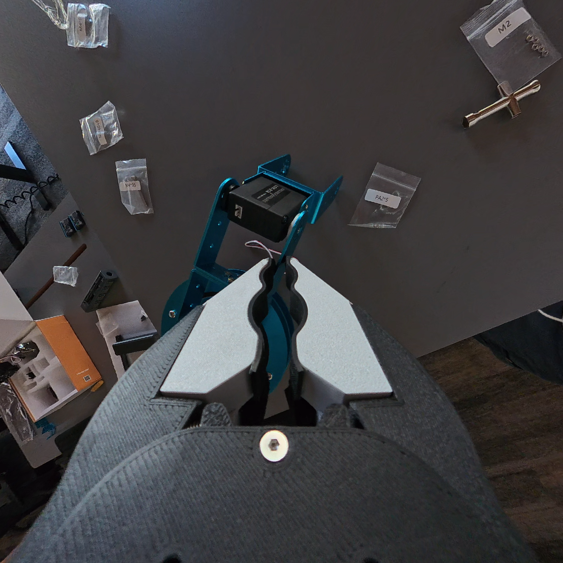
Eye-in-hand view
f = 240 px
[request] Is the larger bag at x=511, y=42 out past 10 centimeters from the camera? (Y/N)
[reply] Y
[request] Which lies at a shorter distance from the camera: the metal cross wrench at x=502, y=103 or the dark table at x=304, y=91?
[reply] the metal cross wrench
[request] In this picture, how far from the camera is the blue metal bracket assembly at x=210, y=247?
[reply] 16.9 centimeters
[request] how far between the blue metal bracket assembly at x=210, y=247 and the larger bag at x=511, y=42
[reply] 26.3 centimeters
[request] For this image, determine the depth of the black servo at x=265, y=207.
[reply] 14.6 centimeters
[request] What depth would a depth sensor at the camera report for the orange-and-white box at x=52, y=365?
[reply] 85.5 centimeters
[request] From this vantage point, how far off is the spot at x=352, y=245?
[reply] 23.0 centimeters
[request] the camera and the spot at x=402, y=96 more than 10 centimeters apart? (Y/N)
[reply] Y
